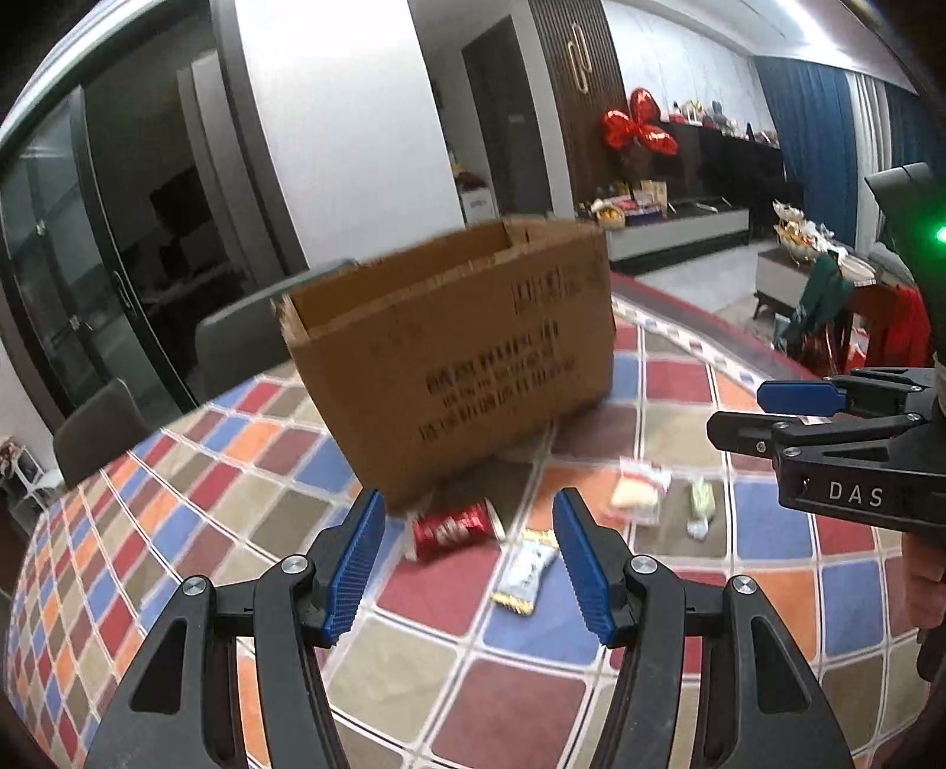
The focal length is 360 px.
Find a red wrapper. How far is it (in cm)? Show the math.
Pixel: (438, 532)
Endpoints: (411, 541), (497, 516)
Apparent size = √((497 - 411)² + (541 - 516)²) = 90 px
Real size ≈ 6.1 cm
Distance = focal length · real size / apparent size = 360 · 6.1 / 90 = 24.4 cm
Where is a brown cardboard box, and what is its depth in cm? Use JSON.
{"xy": [435, 354], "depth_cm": 21.7}
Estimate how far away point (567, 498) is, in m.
0.105
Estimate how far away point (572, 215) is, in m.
2.217
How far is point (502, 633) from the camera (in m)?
0.181
